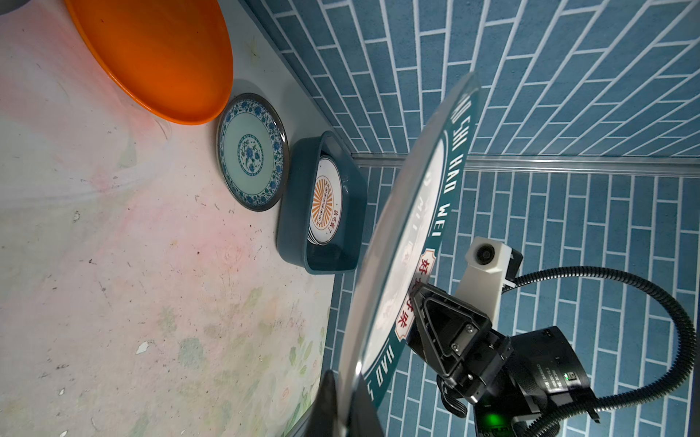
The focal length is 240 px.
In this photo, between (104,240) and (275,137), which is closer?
(104,240)

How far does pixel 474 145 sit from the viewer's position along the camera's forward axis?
64.1 centimetres

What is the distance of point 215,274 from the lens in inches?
13.07

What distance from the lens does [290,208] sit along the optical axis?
42.6 centimetres

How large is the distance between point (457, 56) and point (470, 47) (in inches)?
0.82

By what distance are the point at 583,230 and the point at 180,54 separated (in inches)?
34.27

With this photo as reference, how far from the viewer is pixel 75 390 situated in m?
0.207

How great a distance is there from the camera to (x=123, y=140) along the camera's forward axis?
219 millimetres

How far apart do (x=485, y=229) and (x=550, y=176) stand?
204 mm

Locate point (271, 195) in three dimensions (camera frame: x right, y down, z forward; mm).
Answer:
(-115, -66, 402)

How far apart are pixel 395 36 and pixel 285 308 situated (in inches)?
18.98

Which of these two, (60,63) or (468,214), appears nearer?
(60,63)

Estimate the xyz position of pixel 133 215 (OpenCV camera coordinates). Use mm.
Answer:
(-197, -21, 233)

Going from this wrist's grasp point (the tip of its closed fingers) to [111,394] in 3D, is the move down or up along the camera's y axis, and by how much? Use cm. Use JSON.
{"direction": "down", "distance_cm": 8.7}

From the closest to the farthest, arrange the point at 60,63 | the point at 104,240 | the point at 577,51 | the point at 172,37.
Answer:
1. the point at 60,63
2. the point at 104,240
3. the point at 172,37
4. the point at 577,51

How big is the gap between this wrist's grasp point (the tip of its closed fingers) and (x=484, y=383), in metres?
0.170

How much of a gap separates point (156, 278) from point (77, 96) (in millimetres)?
159

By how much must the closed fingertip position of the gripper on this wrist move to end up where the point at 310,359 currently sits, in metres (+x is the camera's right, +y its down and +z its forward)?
(-0.080, 0.251, 0.564)

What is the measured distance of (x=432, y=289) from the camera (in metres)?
0.218

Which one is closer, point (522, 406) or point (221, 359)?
point (522, 406)

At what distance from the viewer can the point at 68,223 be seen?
0.192 metres

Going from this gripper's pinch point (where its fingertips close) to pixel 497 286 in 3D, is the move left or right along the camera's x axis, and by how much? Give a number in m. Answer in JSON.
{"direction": "right", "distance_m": 0.146}

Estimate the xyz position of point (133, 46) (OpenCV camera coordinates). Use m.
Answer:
(-0.179, -0.156, 0.213)

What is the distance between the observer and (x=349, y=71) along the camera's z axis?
0.445 meters

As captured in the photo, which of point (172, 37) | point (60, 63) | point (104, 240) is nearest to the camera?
point (60, 63)

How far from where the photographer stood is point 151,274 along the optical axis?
0.254 metres

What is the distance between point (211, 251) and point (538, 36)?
0.506m
